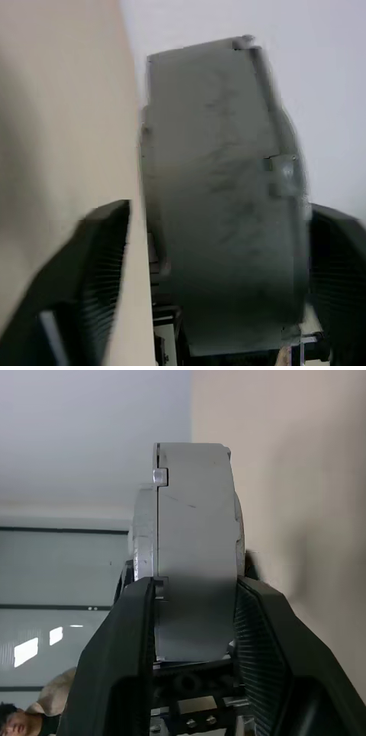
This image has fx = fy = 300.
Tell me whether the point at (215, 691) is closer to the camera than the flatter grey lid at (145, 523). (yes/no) no
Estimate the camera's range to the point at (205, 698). roughly 13.8 centimeters
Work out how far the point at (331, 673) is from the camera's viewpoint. roughly 6.4 centimeters
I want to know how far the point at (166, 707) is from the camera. roughly 13.8 centimeters
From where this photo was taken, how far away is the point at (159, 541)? roughly 9.2 centimeters
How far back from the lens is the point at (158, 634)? roughly 9.7 centimeters
